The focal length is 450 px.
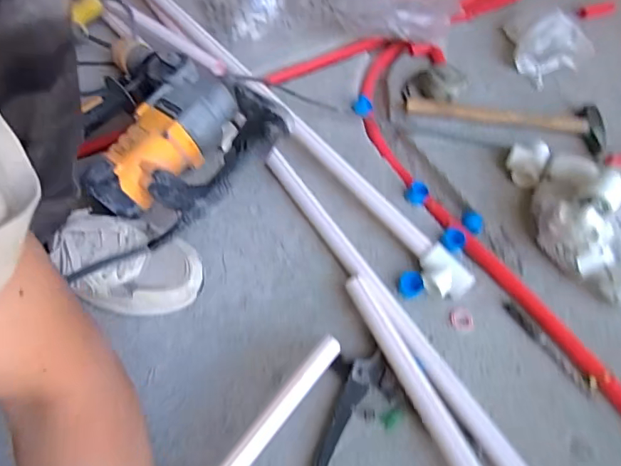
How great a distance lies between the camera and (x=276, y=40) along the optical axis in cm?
82.8

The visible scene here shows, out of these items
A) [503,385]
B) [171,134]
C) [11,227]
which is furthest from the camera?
[171,134]

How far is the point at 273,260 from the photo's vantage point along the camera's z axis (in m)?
0.59

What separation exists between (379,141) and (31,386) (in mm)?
558

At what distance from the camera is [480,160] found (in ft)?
2.27

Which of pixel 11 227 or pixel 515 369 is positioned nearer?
pixel 11 227

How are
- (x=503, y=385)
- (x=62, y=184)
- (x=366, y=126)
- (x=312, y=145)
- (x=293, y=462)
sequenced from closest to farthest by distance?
(x=62, y=184) → (x=293, y=462) → (x=503, y=385) → (x=312, y=145) → (x=366, y=126)

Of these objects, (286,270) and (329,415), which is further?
(286,270)

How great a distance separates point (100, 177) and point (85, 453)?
348 mm

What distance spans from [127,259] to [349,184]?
299 mm

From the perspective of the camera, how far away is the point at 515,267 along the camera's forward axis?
607mm

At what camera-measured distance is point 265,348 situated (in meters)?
0.53

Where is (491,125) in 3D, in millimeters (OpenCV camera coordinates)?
(291, -172, 727)

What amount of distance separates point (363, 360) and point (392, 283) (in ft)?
0.39

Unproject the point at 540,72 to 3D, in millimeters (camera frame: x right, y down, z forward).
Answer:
(405, -282, 796)

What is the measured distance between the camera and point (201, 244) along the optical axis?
587mm

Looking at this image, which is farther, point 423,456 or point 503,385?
point 503,385

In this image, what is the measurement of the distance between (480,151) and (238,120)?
371 mm

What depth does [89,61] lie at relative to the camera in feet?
2.54

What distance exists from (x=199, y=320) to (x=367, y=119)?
0.40 metres

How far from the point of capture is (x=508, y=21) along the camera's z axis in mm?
903

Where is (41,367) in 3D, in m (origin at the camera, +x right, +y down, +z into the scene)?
(-0.160, 0.080, 0.268)

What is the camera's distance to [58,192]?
1.300ft
